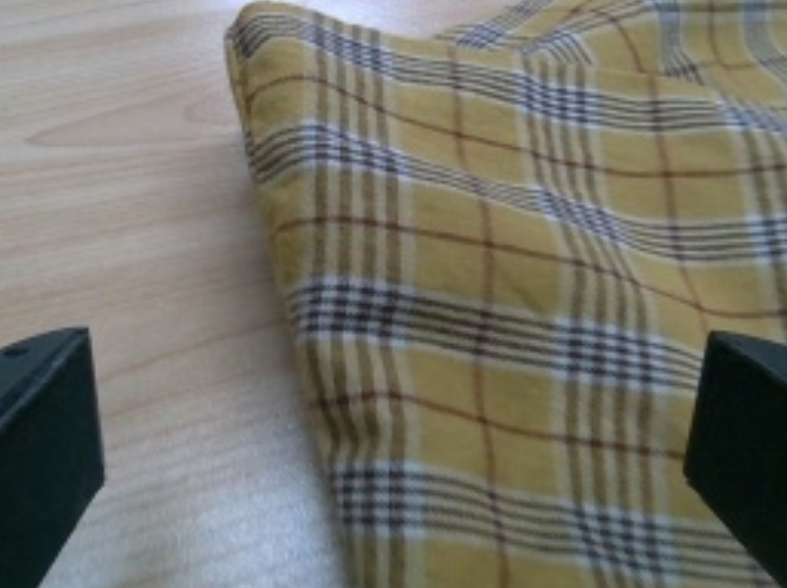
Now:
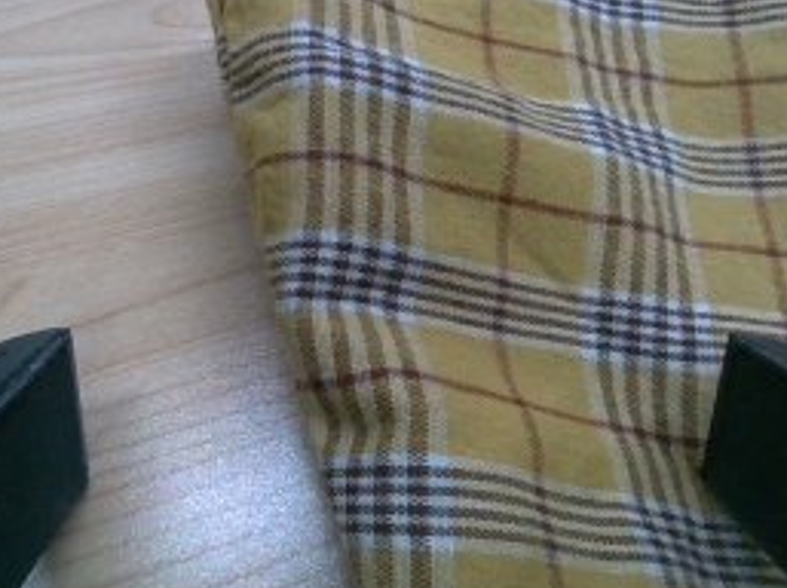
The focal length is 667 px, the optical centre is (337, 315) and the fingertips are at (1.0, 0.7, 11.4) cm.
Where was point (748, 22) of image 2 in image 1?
[670, 128]
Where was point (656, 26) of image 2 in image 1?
[597, 127]
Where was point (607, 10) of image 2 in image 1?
[557, 115]
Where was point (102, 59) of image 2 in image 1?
[143, 149]
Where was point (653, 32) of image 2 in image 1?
[595, 132]
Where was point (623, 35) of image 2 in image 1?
[570, 134]
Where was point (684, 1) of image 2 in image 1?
[619, 109]
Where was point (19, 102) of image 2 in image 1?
[74, 184]
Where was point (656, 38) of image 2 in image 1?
[598, 137]
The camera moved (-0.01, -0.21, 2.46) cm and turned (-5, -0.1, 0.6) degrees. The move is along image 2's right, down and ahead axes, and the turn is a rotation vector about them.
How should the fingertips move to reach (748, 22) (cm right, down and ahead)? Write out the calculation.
Same point in image 1: (670, 128)
Lens distortion: small
Corrected for the turn = (670, 128) rotated by (5, 0.1, -0.6) degrees = (679, 60)
Disparity in x = 679 - 748 = -69 px
Pixels from centre = 679 - 337 = 342 px
Depth = (focal length * move right - pixels from centre * move ahead) / disparity = (667 * (-0.01) - 342 * 2.46) / (-69) = (-6.67 - 841.32) / (-69) = -847.99 / (-69) = 12.3 cm
Right of the camera ≈ 7.7 cm
Down from the camera ≈ -5.5 cm
Offset = (right, down, depth) - fingertips = (7.7, -5.5, 12.3) - (1.0, 0.7, 11.4) = (6.7, -6.2, 0.9) cm
Between the fingers? no
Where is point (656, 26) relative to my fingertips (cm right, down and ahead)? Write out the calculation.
Same point in image 1: (597, 127)
Lens distortion: small
Corrected for the turn = (597, 127) rotated by (5, 0.1, -0.6) degrees = (604, 59)
Disparity in x = 604 - 656 = -52 px
Pixels from centre = 604 - 337 = 267 px
Depth = (focal length * move right - pixels from centre * move ahead) / disparity = (667 * (-0.01) - 267 * 2.46) / (-52) = (-6.67 - 656.82) / (-52) = -663.49 / (-52) = 12.8 cm
Right of the camera = (x - centre x) * depth / focal length = (656 - 337) * 12.8 / 667 = 6.1 cm
Down from the camera = (y - centre y) * depth / focal length = (26 - 315) * 12.8 / 667 = -5.5 cm
Offset = (right, down, depth) - fingertips = (6.1, -5.5, 12.8) - (1.0, 0.7, 11.4) = (5.1, -6.2, 1.4) cm
Between the fingers? no
